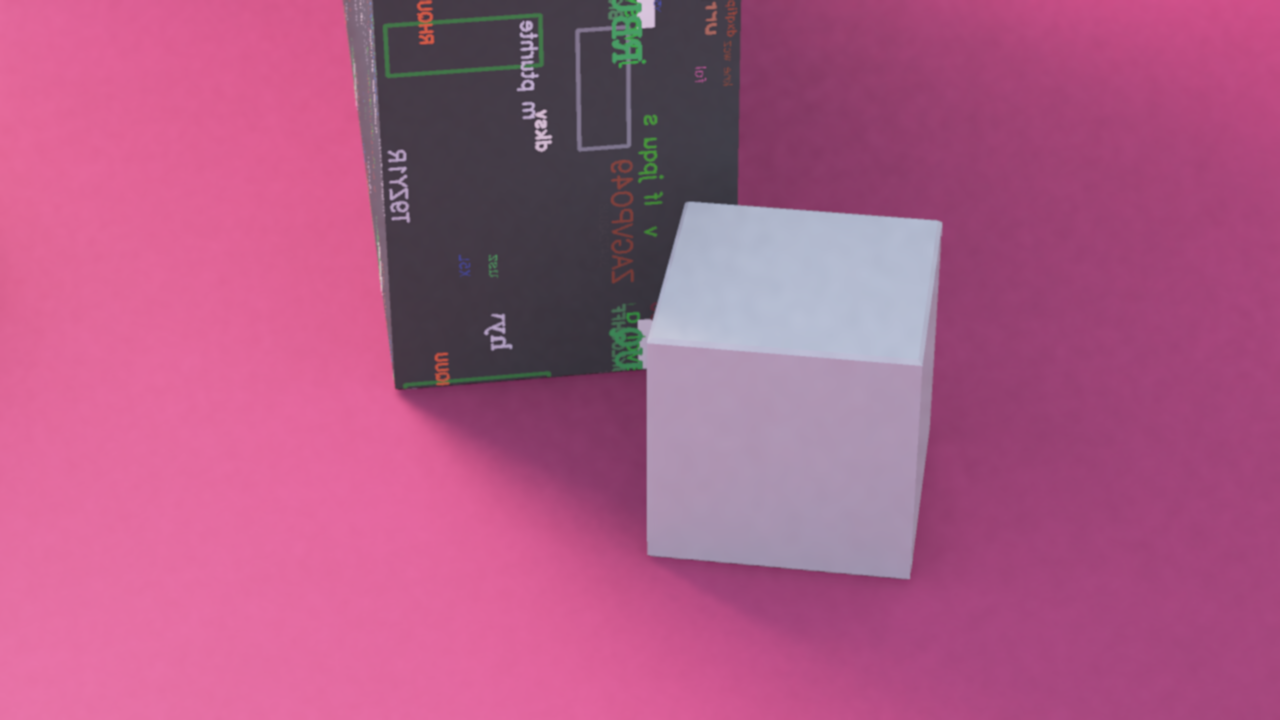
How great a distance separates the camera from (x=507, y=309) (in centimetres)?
44.8

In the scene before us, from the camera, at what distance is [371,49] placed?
0.435m

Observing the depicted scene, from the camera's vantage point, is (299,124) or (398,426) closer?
(398,426)

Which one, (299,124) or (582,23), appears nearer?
(582,23)

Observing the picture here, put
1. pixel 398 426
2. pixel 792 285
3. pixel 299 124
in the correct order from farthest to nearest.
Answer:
pixel 299 124, pixel 398 426, pixel 792 285

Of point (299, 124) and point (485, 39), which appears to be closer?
point (485, 39)

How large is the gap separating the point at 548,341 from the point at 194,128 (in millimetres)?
100

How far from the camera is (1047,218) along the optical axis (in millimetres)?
495

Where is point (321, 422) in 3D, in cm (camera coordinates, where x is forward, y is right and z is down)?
(44.8, -4.7, 0.9)

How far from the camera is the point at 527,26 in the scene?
0.423m

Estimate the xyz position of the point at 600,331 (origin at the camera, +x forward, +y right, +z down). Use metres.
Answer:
(0.453, -0.006, -0.004)

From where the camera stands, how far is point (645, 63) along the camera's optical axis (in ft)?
1.406

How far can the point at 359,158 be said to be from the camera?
0.512 m

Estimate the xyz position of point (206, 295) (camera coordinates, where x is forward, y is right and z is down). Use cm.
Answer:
(47.6, -6.8, -1.0)

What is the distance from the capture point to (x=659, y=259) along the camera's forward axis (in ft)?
1.467

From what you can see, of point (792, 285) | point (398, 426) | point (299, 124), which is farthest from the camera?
point (299, 124)

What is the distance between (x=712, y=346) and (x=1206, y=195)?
13.4cm

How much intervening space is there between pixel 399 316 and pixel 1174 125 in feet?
0.494

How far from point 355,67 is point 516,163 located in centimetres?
8.8

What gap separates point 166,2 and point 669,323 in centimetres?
19.1

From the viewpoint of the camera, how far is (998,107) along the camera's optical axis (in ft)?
1.725

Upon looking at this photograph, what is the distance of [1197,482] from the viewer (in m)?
0.434
